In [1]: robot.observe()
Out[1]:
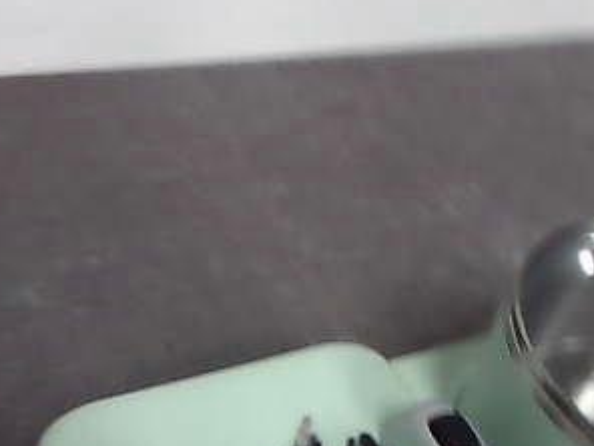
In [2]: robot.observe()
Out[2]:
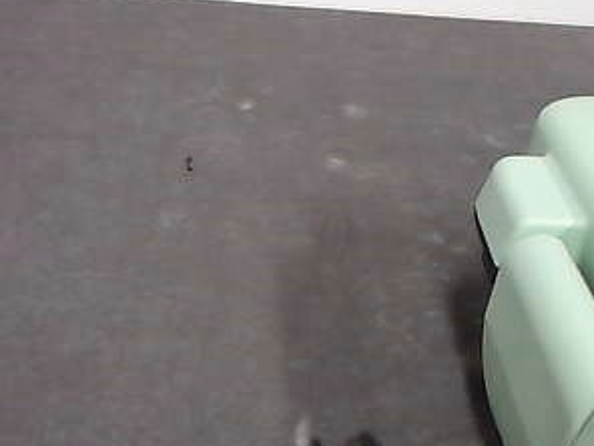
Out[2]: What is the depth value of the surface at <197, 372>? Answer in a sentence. The z-distance from the camera to the surface at <197, 372> is 12.8 inches.
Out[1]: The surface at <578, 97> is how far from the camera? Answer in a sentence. Seen from the camera, the surface at <578, 97> lies at a depth of 33.1 inches.
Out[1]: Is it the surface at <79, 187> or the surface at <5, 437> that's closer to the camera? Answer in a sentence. Between the surface at <79, 187> and the surface at <5, 437>, the one that comes first in depth is the surface at <5, 437>.
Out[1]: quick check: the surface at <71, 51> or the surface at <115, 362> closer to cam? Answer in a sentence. Between the surface at <71, 51> and the surface at <115, 362>, the one that comes first in depth is the surface at <115, 362>.
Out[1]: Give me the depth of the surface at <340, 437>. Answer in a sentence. The estimated depth of the surface at <340, 437> from the camera is 15.2 inches.
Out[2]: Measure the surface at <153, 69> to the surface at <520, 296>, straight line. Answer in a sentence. The straight-line distance between the surface at <153, 69> and the surface at <520, 296> is 14.2 inches.
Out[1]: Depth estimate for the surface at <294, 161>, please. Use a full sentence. The distance between the camera and the surface at <294, 161> comes out to 26.9 inches.
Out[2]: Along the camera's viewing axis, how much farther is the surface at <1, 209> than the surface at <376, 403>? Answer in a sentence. Depth-wise, the surface at <1, 209> exceeds the surface at <376, 403> by 3.6 inches.
